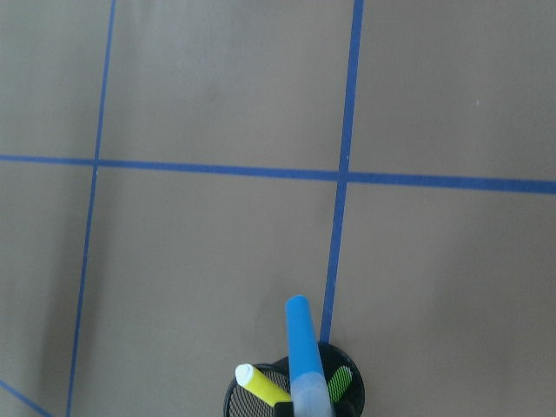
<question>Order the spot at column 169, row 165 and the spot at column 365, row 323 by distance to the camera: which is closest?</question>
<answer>The spot at column 365, row 323</answer>
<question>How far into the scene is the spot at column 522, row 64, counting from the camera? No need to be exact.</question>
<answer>12 inches</answer>
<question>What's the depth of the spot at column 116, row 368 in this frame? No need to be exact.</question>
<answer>21 inches</answer>
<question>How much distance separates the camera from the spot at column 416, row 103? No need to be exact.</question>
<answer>14 inches</answer>
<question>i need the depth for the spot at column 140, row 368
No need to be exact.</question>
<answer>20 inches</answer>
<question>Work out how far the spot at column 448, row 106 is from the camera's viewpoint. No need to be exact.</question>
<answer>13 inches</answer>
